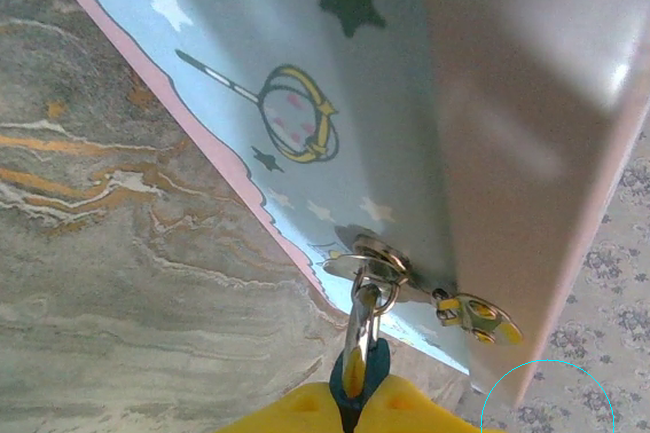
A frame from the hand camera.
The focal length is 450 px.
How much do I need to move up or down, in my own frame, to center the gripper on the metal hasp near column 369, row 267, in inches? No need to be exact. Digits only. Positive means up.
1
